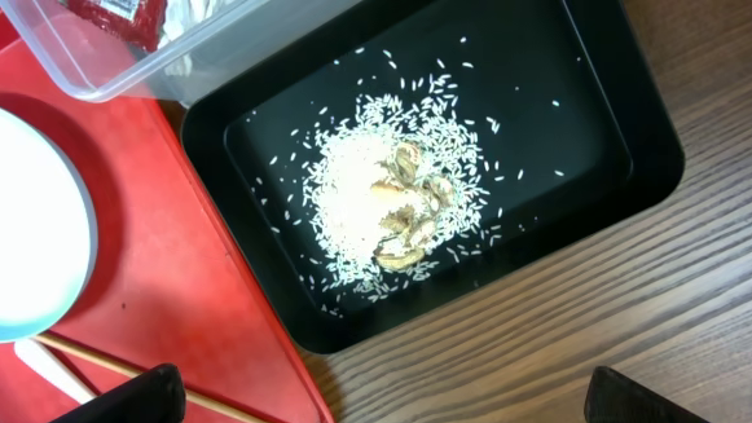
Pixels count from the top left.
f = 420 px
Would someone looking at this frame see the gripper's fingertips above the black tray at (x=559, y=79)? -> No.
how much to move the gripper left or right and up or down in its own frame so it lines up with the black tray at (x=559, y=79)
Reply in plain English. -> Move 11.3 centimeters to the right and 4.8 centimeters up.
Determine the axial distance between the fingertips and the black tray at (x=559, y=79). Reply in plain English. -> About 22.0 centimeters, forward only.
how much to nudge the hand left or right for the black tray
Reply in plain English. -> 11.3 centimeters to the right or so.
